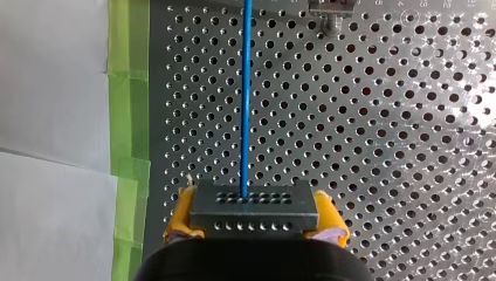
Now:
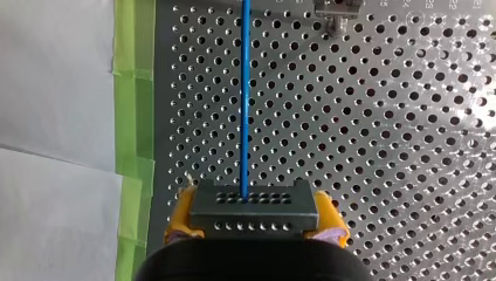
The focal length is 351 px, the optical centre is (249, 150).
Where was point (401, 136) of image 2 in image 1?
[397, 135]
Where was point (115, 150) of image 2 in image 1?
[110, 151]
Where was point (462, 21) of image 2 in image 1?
[457, 19]
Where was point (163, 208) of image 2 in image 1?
[159, 210]
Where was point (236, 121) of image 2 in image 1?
[232, 121]
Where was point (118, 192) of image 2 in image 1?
[114, 193]
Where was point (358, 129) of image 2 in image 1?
[354, 128]
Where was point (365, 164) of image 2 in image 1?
[361, 163]
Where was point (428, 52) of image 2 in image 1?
[423, 50]
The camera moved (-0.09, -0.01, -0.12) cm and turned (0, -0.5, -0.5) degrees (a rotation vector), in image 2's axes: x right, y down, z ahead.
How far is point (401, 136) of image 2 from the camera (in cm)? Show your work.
Match in image 1: (397, 135)
Lens distortion: small
With the camera's turn undone = (397, 135) rotated by (0, 0.5, 0.5) degrees = (401, 136)
Parallax in x = 401 - 401 = 0 px, too small to triangulate
Depth by eye ≈ 35.3 cm
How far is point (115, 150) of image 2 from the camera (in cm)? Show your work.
Match in image 1: (110, 151)
Lens distortion: small
With the camera's turn undone = (110, 151) rotated by (0, 0.5, 0.5) degrees = (114, 150)
Parallax in x = 114 - 115 = -1 px, too small to triangulate
Depth by eye ≈ 43.0 cm
